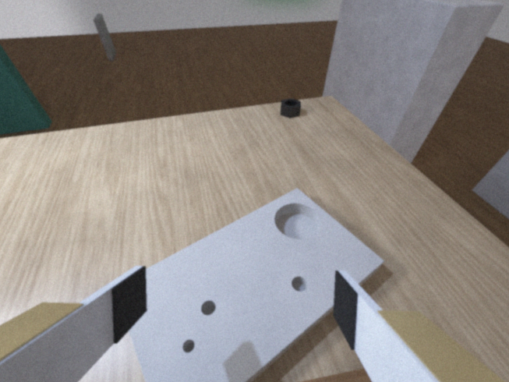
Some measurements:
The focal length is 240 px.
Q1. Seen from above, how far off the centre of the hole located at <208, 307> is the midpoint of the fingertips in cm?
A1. 3

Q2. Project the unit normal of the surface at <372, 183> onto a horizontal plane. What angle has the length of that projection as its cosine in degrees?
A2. 90

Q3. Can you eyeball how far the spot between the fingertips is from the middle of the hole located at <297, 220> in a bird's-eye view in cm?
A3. 11

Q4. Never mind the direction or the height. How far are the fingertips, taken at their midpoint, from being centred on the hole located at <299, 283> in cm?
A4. 5

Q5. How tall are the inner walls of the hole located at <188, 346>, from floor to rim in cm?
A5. 1

